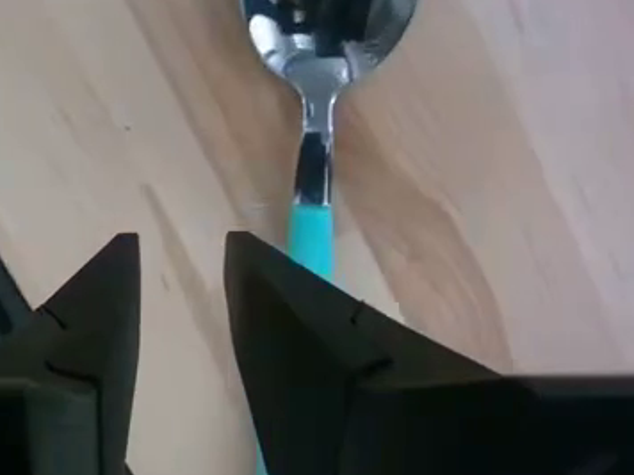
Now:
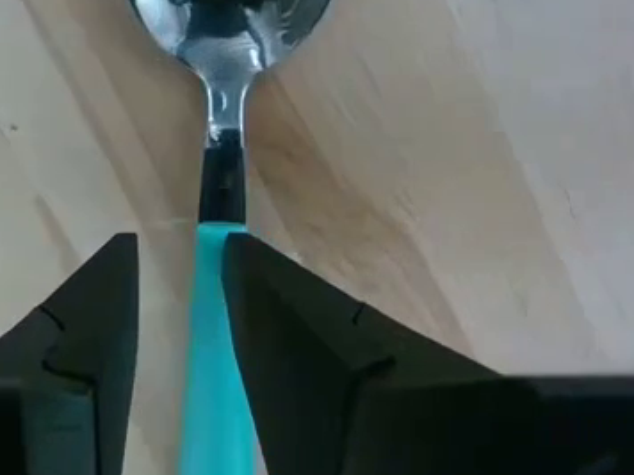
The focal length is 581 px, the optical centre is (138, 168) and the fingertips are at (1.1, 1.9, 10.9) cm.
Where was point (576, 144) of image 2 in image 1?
[588, 149]
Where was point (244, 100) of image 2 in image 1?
[333, 109]
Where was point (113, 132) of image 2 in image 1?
[211, 133]
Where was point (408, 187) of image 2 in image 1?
[451, 180]
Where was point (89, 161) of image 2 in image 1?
[190, 156]
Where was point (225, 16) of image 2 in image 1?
[322, 42]
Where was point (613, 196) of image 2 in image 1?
[618, 191]
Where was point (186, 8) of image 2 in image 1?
[292, 35]
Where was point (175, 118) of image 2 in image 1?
[266, 122]
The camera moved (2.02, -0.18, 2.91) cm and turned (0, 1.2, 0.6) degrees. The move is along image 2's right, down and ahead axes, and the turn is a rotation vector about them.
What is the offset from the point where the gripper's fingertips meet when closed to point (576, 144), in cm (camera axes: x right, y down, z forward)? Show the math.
Match in image 1: (588, 149)
Lens distortion: small
Corrected for the turn = (588, 149) rotated by (0, -1.2, -0.6) degrees = (569, 145)
Parallax in x = 569 - 576 = -7 px, too small to triangulate
Depth ≈ 10.1 cm
Right of the camera = (x - centre x) · depth / focal length = (576 - 138) · 10.1 / 581 = 7.6 cm
Down from the camera = (y - centre y) · depth / focal length = (144 - 168) · 10.1 / 581 = -0.4 cm
From the fingertips = (right, down, depth) - fingertips = (7.6, -0.4, 10.1) - (1.1, 1.9, 10.9) = (6.5, -2.3, -0.8) cm
Between the fingers? no
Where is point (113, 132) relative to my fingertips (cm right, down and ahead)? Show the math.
Match in image 1: (211, 133)
Lens distortion: small
Corrected for the turn = (211, 133) rotated by (0, -1.2, -0.6) degrees = (198, 132)
Parallax in x = 198 - 113 = 85 px
Pixels from centre = 198 - 138 = 60 px
Depth = (focal length · move right - pixels from centre · move ahead) / parallax = (581 · 2.02 - 60 · 2.91) / 85 = (1173.62 - 174.6) / 85 = 999.02 / 85 = 11.8 cm
Right of the camera = (x - centre x) · depth / focal length = (113 - 138) · 11.8 / 581 = -0.5 cm
Down from the camera = (y - centre y) · depth / focal length = (132 - 168) · 11.8 / 581 = -0.7 cm
From the fingertips = (right, down, depth) - fingertips = (-0.5, -0.7, 11.8) - (1.1, 1.9, 10.9) = (-1.6, -2.6, 0.9) cm
Between the fingers? no
